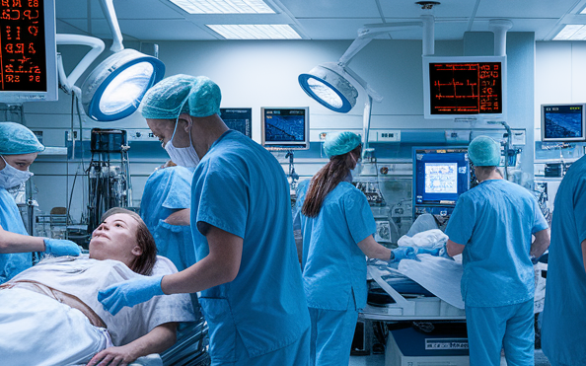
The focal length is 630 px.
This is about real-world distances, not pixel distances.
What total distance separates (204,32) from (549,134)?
3461mm

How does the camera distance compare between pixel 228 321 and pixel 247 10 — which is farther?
pixel 247 10

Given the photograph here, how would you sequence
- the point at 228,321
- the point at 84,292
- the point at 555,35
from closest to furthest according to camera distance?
the point at 228,321 → the point at 84,292 → the point at 555,35

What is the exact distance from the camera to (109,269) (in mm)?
2788

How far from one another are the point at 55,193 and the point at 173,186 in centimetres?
406

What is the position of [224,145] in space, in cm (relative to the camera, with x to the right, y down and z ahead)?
(-21, -12, 213)

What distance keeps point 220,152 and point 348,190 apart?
1.47 m

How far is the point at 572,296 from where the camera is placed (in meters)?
1.93

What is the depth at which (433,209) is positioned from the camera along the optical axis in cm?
541

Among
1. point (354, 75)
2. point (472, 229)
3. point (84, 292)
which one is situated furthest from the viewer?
point (354, 75)

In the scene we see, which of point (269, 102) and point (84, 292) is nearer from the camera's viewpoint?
point (84, 292)

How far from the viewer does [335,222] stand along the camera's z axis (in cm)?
345

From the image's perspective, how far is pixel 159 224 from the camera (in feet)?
12.3

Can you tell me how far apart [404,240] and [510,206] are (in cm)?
117

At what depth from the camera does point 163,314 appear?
2435mm

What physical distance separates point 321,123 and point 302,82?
1729 mm

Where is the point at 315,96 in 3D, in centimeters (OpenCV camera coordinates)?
(20, -70, 518)

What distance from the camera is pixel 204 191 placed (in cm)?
199

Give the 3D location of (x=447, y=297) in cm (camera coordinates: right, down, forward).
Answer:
(89, 66, 354)

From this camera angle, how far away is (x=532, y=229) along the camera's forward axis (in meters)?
3.40

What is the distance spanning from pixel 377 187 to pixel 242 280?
4302 mm

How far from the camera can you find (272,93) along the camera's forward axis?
22.2 ft

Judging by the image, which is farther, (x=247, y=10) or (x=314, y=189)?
(x=247, y=10)
